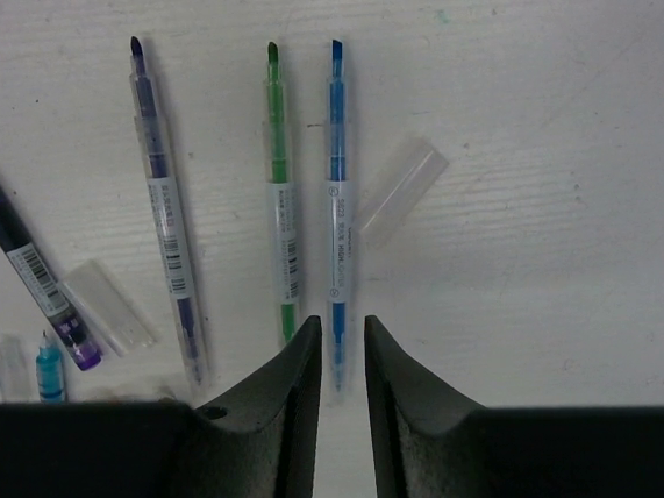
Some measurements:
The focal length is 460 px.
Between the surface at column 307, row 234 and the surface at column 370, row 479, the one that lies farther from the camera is the surface at column 370, row 479.
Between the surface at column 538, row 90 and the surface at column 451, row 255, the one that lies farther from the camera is the surface at column 451, row 255.
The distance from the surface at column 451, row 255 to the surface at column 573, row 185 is 5 centimeters.
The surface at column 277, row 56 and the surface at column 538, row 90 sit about 9 centimeters from each other.
